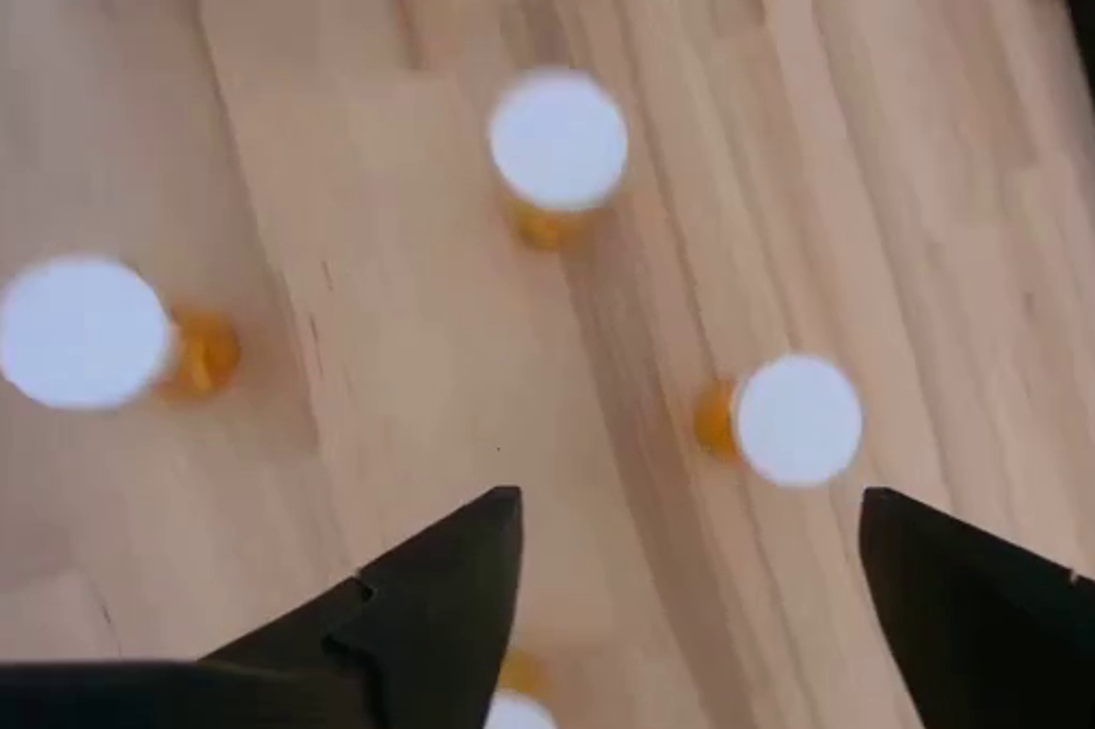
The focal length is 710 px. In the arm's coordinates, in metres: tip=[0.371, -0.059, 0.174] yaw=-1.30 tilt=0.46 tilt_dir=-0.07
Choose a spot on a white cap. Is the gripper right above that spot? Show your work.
White cap: pixel (83, 334)
Going straight down, the gripper lands at: (587, 473)
Gap right in the picture ~ -0.153 m
Gap up in the picture ~ 0.043 m
Picture right, in the arm's axes = (cos(yaw), sin(yaw)) = (cos(-1.30), sin(-1.30)) = (0.267, -0.964)
Picture up, in the arm's axes = (-sin(yaw), cos(yaw)) = (0.964, 0.267)
Move = gap right * picture right + gap up * picture up = -0.153 * (0.267, -0.964) + 0.043 * (0.964, 0.267) = (0.001, 0.159) m
Goal = tip + move = (0.371, -0.059) + (0.001, 0.159) = (0.372, 0.100) m
Length of the move = sqrt(0.001**2 + 0.159**2) = 0.159 m
Lined up (within 0.02 m)? 0.159 >= 0.02, so no
